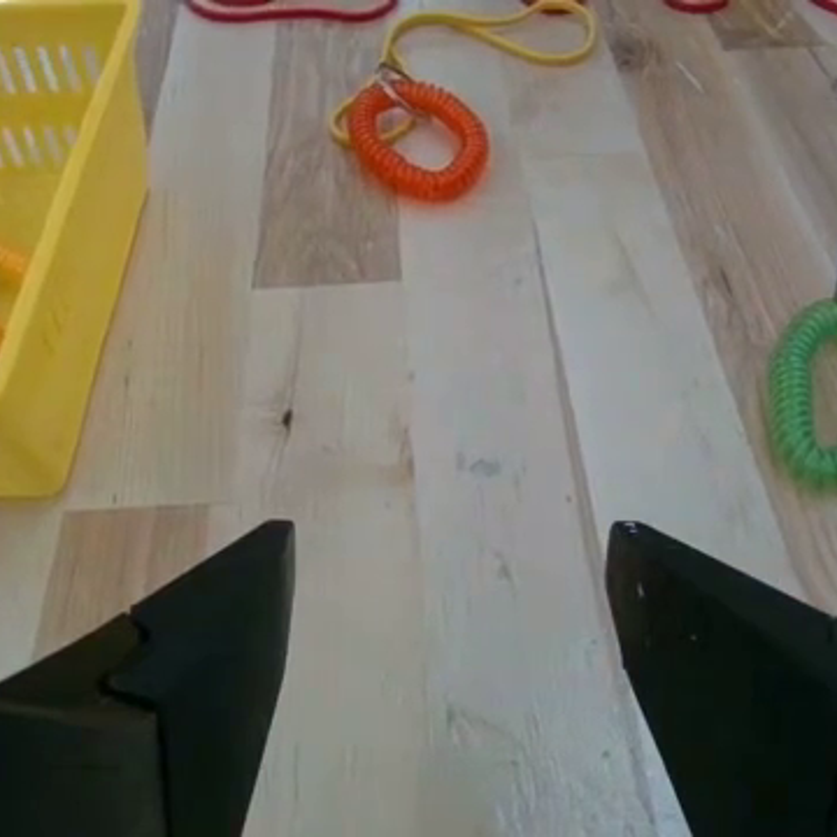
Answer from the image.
[request] If the camera image were flipped horizontally, on which side of the green coil at (831, 468) would the orange coil at (428, 184) appear, left or right?
a. left
b. right
[reply] b
[request] On a round trip from its current spot to the green coil at (831, 468) and back, does the gripper's outbound leg head left in the camera view?
a. yes
b. no
[reply] b
